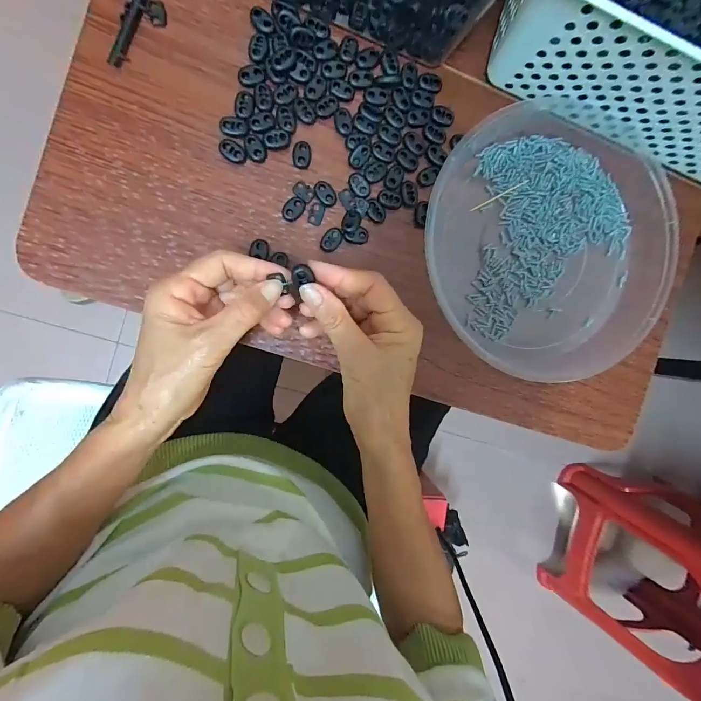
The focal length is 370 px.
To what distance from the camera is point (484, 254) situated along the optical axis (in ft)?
1.127

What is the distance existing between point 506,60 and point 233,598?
44.1cm

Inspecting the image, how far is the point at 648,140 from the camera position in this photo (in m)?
0.336

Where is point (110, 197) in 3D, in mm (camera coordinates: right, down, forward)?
(-194, -124, 301)

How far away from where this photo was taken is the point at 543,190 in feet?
1.137

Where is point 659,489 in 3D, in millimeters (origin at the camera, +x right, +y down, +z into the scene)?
(836, 378, 1006)

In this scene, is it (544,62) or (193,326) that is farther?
(544,62)

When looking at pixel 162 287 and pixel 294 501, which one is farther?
pixel 294 501

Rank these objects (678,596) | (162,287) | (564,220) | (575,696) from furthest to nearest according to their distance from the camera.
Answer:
1. (575,696)
2. (678,596)
3. (564,220)
4. (162,287)

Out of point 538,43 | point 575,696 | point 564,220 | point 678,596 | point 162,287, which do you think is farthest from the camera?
point 575,696

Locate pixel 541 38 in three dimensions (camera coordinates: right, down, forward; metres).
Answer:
(0.139, -0.227, 0.270)

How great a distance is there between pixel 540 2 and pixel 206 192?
0.273 m

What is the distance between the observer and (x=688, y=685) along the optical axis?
2.078 feet

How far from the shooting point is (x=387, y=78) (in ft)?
1.040

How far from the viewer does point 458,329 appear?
31.4 cm

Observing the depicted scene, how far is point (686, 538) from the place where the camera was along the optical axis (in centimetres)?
66.3

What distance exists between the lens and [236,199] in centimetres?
31.5

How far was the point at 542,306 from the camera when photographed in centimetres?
35.5

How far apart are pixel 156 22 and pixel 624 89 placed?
0.370m

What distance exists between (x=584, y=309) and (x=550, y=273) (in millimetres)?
51

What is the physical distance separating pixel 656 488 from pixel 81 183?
135.8 cm

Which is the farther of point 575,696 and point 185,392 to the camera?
point 575,696

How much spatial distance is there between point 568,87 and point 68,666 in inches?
18.87
